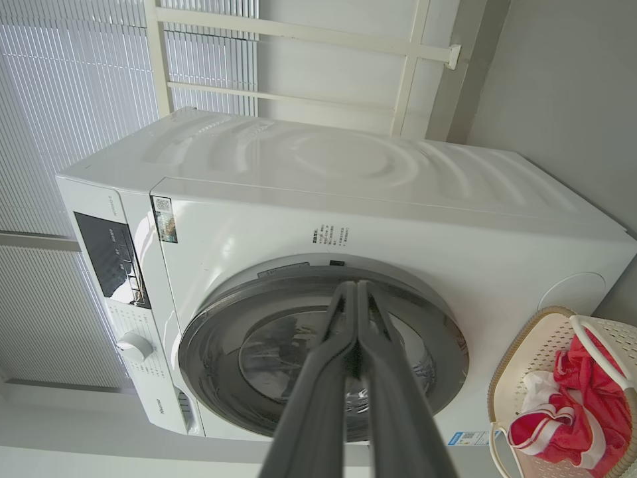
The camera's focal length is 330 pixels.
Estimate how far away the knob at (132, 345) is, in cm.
56.0
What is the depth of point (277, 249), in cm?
44.9
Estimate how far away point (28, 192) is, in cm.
137.4
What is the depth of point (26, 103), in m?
1.184
